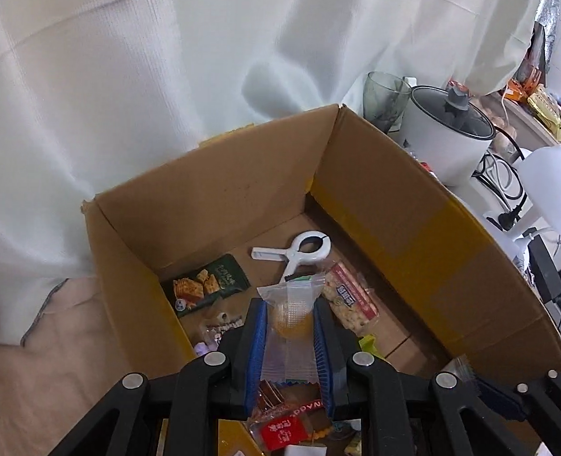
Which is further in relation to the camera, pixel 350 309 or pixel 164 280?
pixel 164 280

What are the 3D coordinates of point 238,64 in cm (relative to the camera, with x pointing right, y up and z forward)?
(-4.8, 18.2, 26.6)

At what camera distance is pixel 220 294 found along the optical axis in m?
0.287

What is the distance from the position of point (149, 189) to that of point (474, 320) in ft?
0.977

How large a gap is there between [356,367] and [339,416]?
1.7 centimetres

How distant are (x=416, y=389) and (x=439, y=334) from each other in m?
0.213

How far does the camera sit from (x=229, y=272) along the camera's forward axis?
0.304 meters

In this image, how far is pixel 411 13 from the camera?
0.325 meters

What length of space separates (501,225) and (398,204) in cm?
29.3

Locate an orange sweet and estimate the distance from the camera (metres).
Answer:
(290, 315), 0.118 metres

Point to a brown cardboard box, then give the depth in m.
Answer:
[419,226], 0.223 m

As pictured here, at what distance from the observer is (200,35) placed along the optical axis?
20.1cm

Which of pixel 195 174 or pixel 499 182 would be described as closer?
pixel 195 174

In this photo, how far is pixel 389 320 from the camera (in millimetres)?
288

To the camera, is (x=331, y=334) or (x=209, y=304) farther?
(x=209, y=304)

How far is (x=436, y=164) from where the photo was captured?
15.40 inches

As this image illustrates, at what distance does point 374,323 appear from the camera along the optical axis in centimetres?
25.9

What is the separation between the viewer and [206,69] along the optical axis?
24.2 centimetres

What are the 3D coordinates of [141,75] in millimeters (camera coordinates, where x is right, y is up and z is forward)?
(-106, 116, 166)
